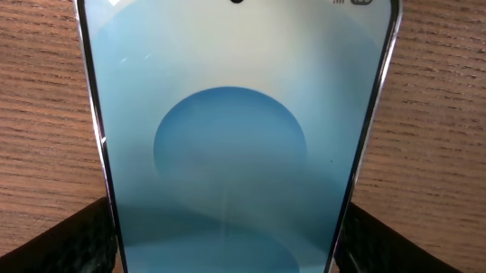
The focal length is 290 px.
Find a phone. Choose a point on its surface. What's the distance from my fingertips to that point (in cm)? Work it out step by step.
Where the fingertips would meet: pixel (226, 215), depth ≈ 9.5 cm
Phone: pixel (238, 52), depth ≈ 6.5 cm
Forward = object depth − fingertip depth = 6.5 − 9.5 = -3.0 cm
Right of the fingertips ≈ 0.3 cm
Down from the fingertips ≈ -4.7 cm
Distance = √(forward² + right² + down²) = √((-3.0)² + 0.3² + (-4.7)²) = 5.6 cm
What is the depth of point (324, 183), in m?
0.080
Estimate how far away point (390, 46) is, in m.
0.067
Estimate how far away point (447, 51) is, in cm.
7.6
